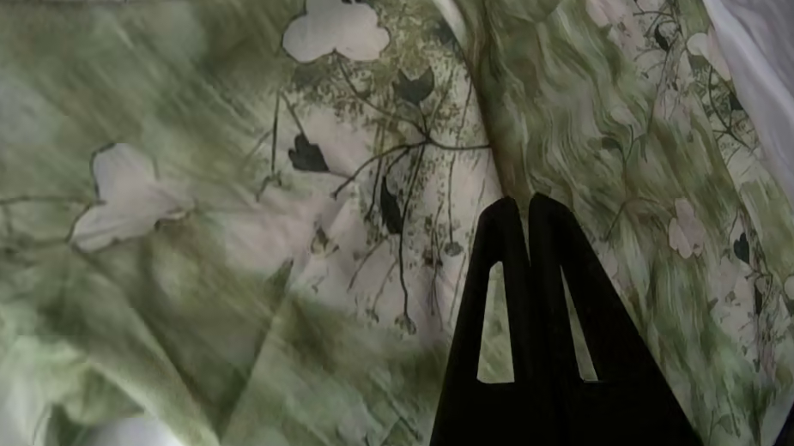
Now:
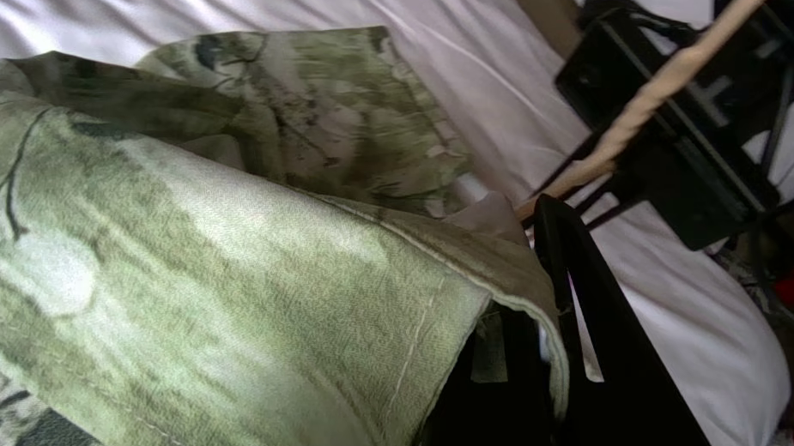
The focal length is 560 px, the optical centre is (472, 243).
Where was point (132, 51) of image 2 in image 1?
out of view
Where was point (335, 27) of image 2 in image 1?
out of view
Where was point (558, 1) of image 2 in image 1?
out of view
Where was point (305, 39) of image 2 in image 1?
out of view
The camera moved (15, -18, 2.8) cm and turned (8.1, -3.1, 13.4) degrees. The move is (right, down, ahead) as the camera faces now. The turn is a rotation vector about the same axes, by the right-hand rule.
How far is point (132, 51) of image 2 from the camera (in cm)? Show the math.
In image 1: out of view, so can't triangulate
Depth ≈ 37.2 cm
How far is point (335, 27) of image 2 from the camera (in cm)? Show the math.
In image 1: out of view, so can't triangulate
Depth ≈ 46.1 cm
